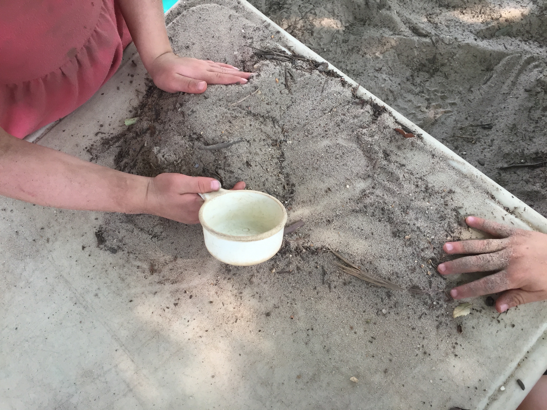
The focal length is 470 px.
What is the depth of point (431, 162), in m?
0.68
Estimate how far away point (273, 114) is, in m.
0.69
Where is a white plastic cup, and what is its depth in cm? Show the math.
Location: (242, 225)
Endpoints: (199, 214), (282, 236)
Span in pixels = √((282 - 199)² + (236 - 214)²) = 86 px
Physical span ≈ 10.3 cm
Distance = focal length × physical span / span in pixels = 470 × 10.3 / 86 = 56.3 cm
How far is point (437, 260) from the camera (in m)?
0.62
